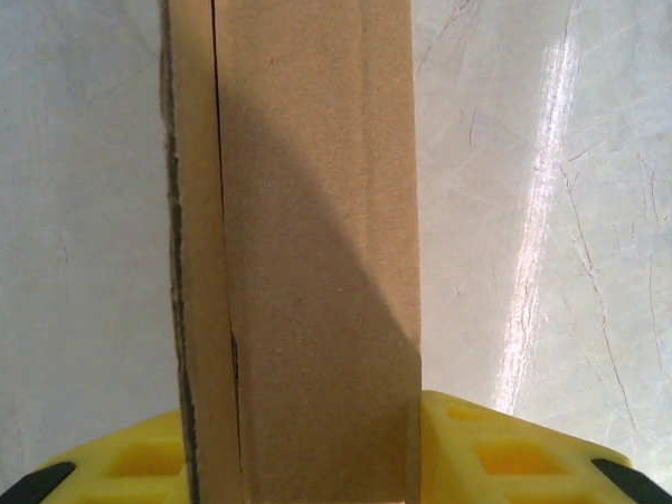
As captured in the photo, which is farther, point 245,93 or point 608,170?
point 608,170

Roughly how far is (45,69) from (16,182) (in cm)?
6.0

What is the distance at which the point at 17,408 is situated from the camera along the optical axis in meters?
0.231

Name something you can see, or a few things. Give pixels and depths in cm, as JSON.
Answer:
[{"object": "cardboard", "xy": [313, 205], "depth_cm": 7.8}]

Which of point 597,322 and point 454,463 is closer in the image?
point 454,463

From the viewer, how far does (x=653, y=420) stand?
0.737 feet

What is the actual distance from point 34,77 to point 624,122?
0.298 meters

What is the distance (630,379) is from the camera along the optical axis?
0.734 feet

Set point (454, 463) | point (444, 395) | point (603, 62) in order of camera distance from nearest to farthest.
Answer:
point (454, 463)
point (444, 395)
point (603, 62)

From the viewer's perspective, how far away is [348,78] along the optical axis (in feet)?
0.255

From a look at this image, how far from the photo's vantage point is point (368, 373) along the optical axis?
0.265ft

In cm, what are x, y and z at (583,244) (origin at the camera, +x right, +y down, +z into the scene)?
(12.3, -0.4, 22.0)

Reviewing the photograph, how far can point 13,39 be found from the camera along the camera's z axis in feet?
0.720

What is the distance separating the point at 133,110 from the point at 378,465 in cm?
21.0

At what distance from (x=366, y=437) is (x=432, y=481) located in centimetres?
1.3

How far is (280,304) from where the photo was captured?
78 millimetres

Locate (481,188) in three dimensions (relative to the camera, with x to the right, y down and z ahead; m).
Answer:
(0.072, -0.032, 0.220)

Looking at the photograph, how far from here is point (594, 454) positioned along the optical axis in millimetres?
66
